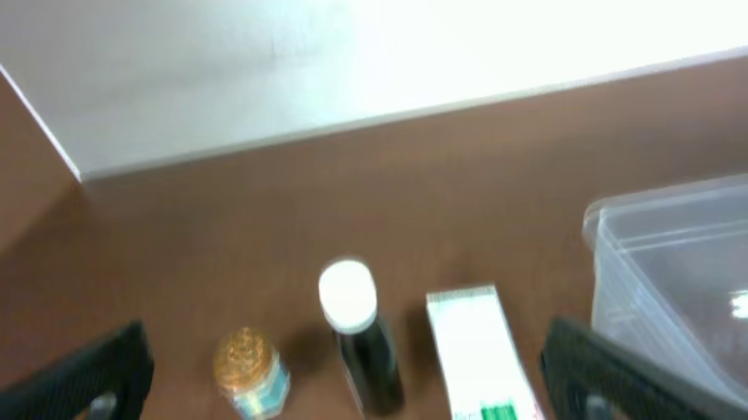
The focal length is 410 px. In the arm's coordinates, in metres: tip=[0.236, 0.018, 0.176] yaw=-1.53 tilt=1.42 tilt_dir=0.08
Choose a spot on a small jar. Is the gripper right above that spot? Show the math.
Small jar: at (251, 372)
Spot straight below the gripper: below the image
Error right in the image: about -0.097 m
Error up in the image: about 0.089 m
Image right, in the arm's axes = (cos(yaw), sin(yaw)) = (cos(-1.53), sin(-1.53)) = (0.041, -0.999)
Image up, in the arm's axes = (-sin(yaw), cos(yaw)) = (0.999, 0.041)
Move = error right * image right + error up * image up = -0.097 * (0.041, -0.999) + 0.089 * (0.999, 0.041) = (0.085, 0.101) m
New position = tip + move = (0.236, 0.018) + (0.085, 0.101) = (0.321, 0.119) m
Distance to move = sqrt(0.085^2 + 0.101^2) = 0.132 m
Lined up (within 0.02 m)? 0.132 >= 0.02, so no
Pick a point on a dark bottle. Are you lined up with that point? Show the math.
Dark bottle: at (347, 289)
Spot straight below the gripper: below the image
Error right in the image: about -0.019 m
Error up in the image: about 0.090 m
Image right, in the arm's axes = (cos(yaw), sin(yaw)) = (cos(-1.53), sin(-1.53)) = (0.041, -0.999)
Image up, in the arm's axes = (-sin(yaw), cos(yaw)) = (0.999, 0.041)
Move = error right * image right + error up * image up = -0.019 * (0.041, -0.999) + 0.090 * (0.999, 0.041) = (0.089, 0.023) m
New position = tip + move = (0.236, 0.018) + (0.089, 0.023) = (0.325, 0.041) m
Distance to move = sqrt(0.089^2 + 0.023^2) = 0.092 m
Lined up (within 0.02 m)? 0.092 >= 0.02, so no
